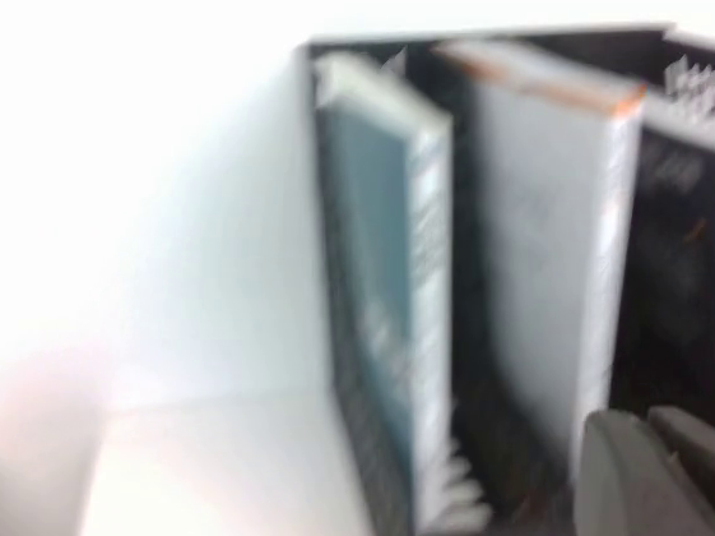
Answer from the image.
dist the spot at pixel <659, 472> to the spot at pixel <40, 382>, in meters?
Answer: That's roughly 0.558 meters.
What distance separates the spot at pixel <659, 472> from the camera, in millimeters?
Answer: About 90 millimeters from the camera.
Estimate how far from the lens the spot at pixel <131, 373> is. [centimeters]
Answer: It's 58.7 centimeters away.
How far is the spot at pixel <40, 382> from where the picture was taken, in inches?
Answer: 22.6 inches or so.
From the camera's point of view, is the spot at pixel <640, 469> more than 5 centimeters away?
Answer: Yes
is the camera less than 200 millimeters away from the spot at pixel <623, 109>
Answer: No
